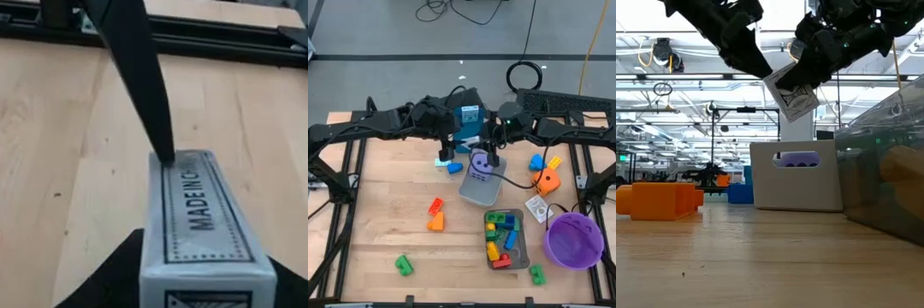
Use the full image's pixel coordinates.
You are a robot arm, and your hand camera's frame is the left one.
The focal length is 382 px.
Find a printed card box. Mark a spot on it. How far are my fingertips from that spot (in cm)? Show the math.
Where the fingertips would meet: pixel (178, 243), depth ≈ 10.9 cm
Printed card box: pixel (205, 247), depth ≈ 5.8 cm
Forward = object depth - fingertip depth = 5.8 - 10.9 = -5.1 cm
Right of the fingertips ≈ -0.1 cm
Down from the fingertips ≈ -0.8 cm
Total distance = sqrt(forward^2 + right^2 + down^2) = sqrt((-5.1)^2 + (-0.1)^2 + (-0.8)^2) = 5.2 cm
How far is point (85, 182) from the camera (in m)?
0.380
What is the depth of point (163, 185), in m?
0.087
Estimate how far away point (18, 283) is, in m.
0.307
